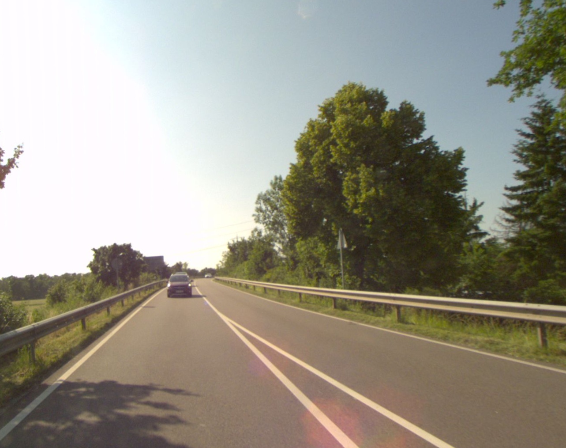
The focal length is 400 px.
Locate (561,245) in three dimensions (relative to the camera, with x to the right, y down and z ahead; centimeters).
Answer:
(1963, 196, 3555)

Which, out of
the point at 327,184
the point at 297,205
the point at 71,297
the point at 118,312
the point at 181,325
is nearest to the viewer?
the point at 181,325

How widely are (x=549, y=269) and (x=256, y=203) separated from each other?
22.5 meters

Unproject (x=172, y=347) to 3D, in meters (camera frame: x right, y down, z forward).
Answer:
(-2.44, 2.74, 8.42)

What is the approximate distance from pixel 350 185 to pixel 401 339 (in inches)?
326

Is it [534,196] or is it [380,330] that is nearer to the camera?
[380,330]

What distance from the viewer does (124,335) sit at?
33.2ft

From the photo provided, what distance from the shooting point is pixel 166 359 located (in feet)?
23.8

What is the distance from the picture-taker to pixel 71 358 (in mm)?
7147

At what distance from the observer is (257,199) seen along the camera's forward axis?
119 ft

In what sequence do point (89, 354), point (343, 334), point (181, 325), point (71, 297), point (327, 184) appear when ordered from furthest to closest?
point (71, 297), point (327, 184), point (181, 325), point (343, 334), point (89, 354)

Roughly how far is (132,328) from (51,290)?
72.1ft

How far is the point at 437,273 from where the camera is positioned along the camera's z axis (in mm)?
18998

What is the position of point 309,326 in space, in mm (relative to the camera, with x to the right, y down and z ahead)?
(712, 3033, 12178)

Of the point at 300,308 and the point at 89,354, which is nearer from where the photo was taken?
the point at 89,354

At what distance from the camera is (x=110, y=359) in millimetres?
7138

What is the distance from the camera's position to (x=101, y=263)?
43637mm

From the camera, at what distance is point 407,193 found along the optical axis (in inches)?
730

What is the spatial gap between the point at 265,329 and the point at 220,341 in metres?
2.08

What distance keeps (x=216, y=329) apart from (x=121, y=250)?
3721 cm

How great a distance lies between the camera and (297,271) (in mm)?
29614

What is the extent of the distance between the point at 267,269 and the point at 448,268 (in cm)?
2301

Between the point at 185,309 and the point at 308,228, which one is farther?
the point at 308,228
